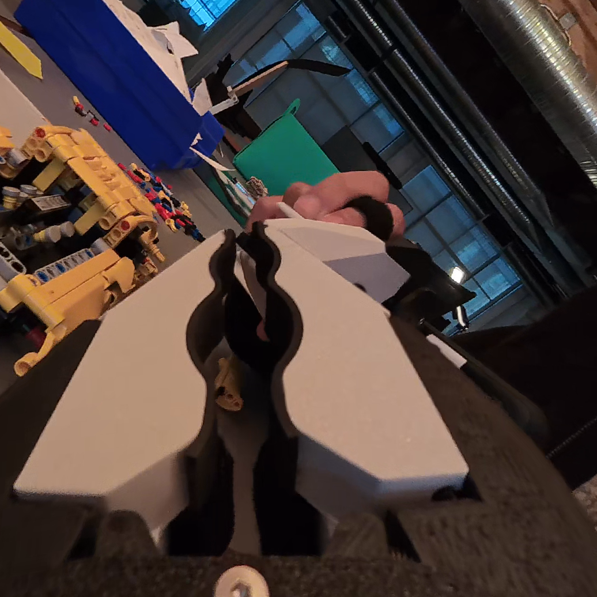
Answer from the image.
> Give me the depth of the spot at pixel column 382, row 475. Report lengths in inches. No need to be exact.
3
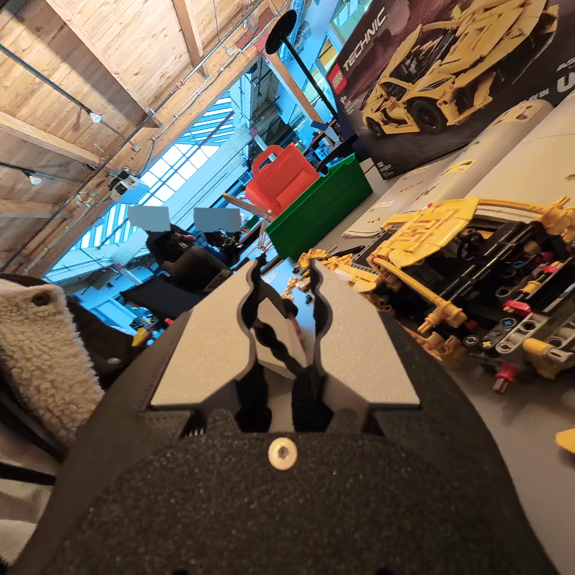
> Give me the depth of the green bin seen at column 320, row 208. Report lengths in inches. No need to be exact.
23
